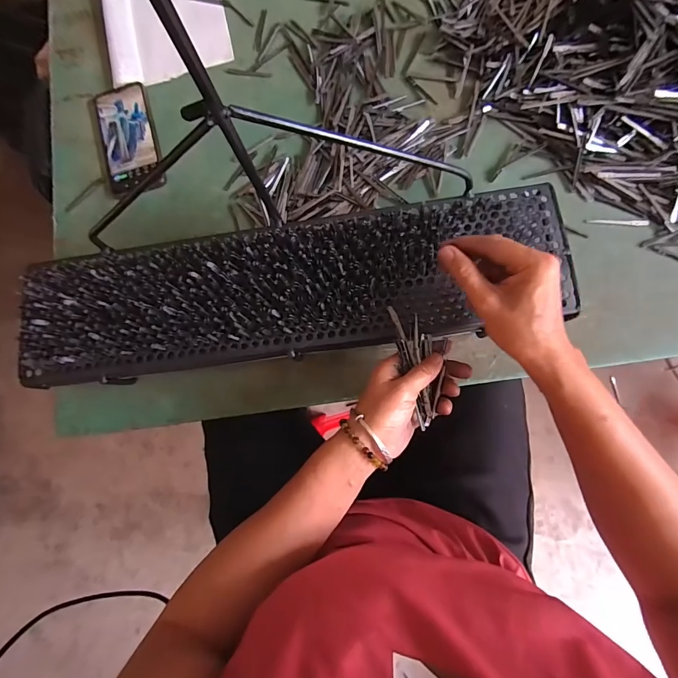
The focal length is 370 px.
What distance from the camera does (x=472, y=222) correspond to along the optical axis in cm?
38.9

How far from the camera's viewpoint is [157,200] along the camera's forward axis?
516 mm

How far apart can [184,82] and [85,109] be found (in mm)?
143

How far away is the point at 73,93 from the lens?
0.54 meters

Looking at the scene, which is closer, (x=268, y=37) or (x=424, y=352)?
(x=424, y=352)

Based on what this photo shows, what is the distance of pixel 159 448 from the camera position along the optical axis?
3.602 ft

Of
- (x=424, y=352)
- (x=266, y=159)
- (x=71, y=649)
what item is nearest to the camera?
(x=424, y=352)

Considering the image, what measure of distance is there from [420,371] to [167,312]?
0.27 m

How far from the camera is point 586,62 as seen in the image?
0.43 m

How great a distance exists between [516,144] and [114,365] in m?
0.55

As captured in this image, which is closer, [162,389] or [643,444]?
[643,444]

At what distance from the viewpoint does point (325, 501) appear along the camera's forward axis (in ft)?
1.03

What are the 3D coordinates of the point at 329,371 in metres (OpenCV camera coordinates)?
(-0.011, 0.040, 0.451)

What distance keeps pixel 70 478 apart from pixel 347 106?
1.25 metres

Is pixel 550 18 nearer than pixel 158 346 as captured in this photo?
No

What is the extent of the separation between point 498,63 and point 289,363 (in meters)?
0.47

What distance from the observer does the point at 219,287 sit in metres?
0.39

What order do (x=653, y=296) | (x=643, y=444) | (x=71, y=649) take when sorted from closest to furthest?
(x=643, y=444), (x=653, y=296), (x=71, y=649)

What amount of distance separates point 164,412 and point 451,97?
1.809 ft

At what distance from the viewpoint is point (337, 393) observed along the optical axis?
1.481ft

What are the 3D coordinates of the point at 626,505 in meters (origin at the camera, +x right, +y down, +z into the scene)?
(0.220, 0.127, 0.278)

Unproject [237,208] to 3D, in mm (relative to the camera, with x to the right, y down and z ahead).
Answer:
(-136, -174, 489)

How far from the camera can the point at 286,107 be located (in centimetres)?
49.9
